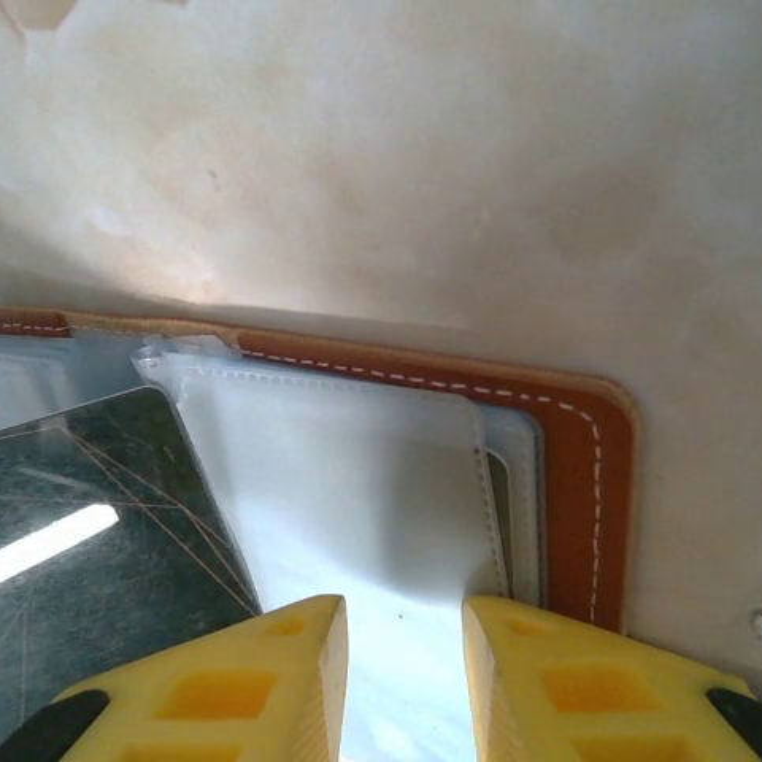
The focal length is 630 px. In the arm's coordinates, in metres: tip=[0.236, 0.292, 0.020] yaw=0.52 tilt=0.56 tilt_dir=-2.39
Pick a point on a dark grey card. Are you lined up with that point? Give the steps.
Dark grey card: at (148, 578)
Spot straight below the gripper: (423, 603)
Offset right in the picture: about -0.049 m
Offset up in the picture: about -0.010 m (measured parallel to the ground, though from here the point appears above the landing spot)
Picture right, in the arm's axes = (cos(yaw), sin(yaw)) = (cos(0.52), sin(0.52)) = (0.868, 0.497)
Picture up, in the arm's axes = (-sin(yaw), cos(yaw)) = (-0.497, 0.868)
Move = offset right * picture right + offset up * picture up = -0.049 * (0.868, 0.497) + (-0.010) * (-0.497, 0.868) = (-0.038, -0.033) m
Target = tip + move = (0.236, 0.292) + (-0.038, -0.033) = (0.198, 0.259) m
Distance to move = sqrt((-0.038)^2 + (-0.033)^2) = 0.050 m
Lined up (within 0.02 m)? 0.050 >= 0.02, so no
